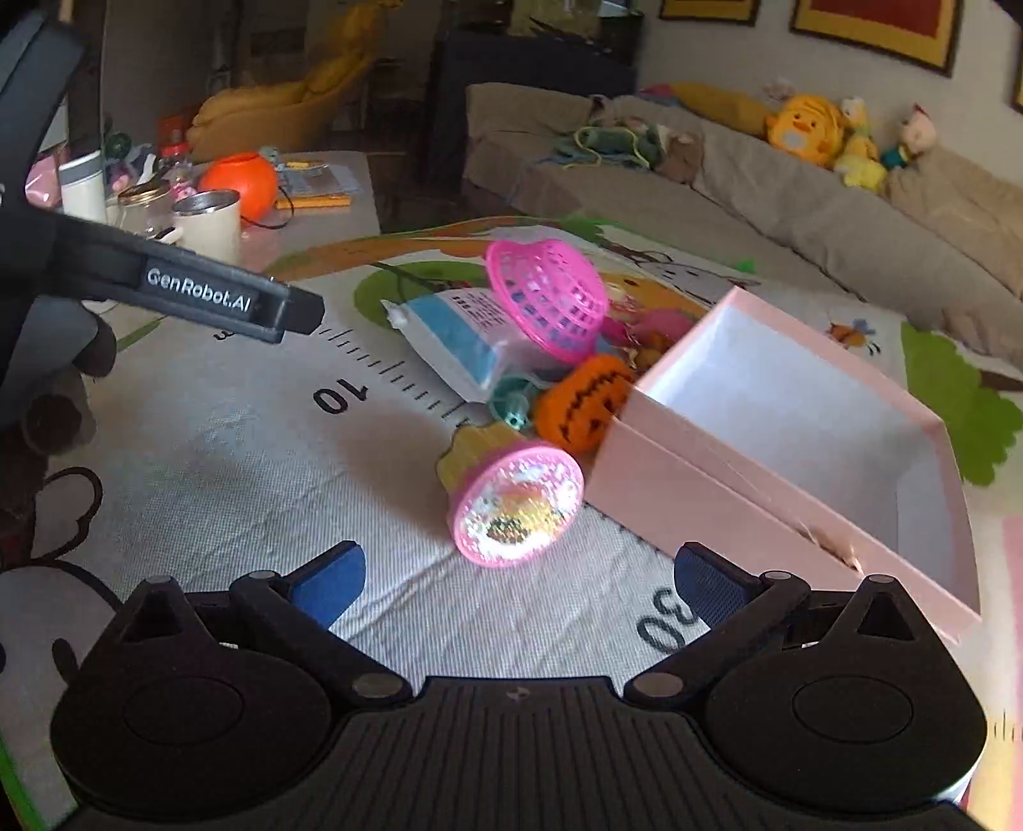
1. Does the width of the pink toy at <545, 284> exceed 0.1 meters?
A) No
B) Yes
A
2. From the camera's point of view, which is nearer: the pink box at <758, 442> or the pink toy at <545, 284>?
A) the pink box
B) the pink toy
B
